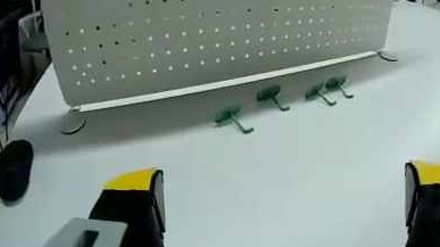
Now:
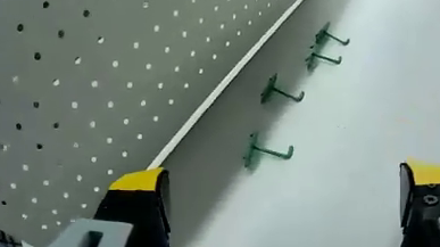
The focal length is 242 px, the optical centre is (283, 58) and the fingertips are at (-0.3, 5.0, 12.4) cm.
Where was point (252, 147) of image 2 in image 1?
[228, 114]
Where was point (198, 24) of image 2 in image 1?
[245, 28]
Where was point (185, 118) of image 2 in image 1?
[196, 83]
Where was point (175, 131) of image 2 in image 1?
[184, 86]
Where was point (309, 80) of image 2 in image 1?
[302, 104]
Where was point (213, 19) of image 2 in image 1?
[257, 31]
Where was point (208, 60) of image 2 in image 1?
[241, 55]
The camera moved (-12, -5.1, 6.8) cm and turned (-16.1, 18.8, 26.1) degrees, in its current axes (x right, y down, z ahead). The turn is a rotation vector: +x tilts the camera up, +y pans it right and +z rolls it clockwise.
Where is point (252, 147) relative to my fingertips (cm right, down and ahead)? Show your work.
In image 1: (228, 114)
Lens distortion: small
Without the rotation = (228, 114) rotated by (16.1, -18.8, -26.1) degrees = (160, 88)
Parallax in x = 160 - 252 = -92 px
Pixels from centre = 160 - 283 = -123 px
Depth = (focal length × move right - pixels from centre × move ahead) / parallax = (242 × (-12) - (-123) × 6.8) / (-92) = (-2904 - (-836.4)) / (-92) = -2067.6 / (-92) = 22.5 cm
Right of the camera ≈ -3.0 cm
Down from the camera ≈ 8.7 cm
Offset = (right, down, depth) - fingertips = (-3.0, 8.7, 22.5) - (-0.3, 5.0, 12.4) = (-2.7, 3.7, 10.1) cm
Between the fingers? no
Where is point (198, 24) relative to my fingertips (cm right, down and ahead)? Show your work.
In image 1: (245, 28)
Lens distortion: small
Without the rotation = (245, 28) rotated by (16.1, -18.8, -26.1) degrees = (123, -7)
Parallax in x = 123 - 198 = -75 px
Pixels from centre = 123 - 283 = -160 px
Depth = (focal length × move right - pixels from centre × move ahead) / parallax = (242 × (-12) - (-160) × 6.8) / (-75) = (-2904 - (-1088)) / (-75) = -1816 / (-75) = 24.2 cm
Right of the camera ≈ -8.9 cm
Down from the camera ≈ -3.6 cm
Offset = (right, down, depth) - fingertips = (-8.9, -3.6, 24.2) - (-0.3, 5.0, 12.4) = (-8.6, -8.6, 11.8) cm
Between the fingers? no
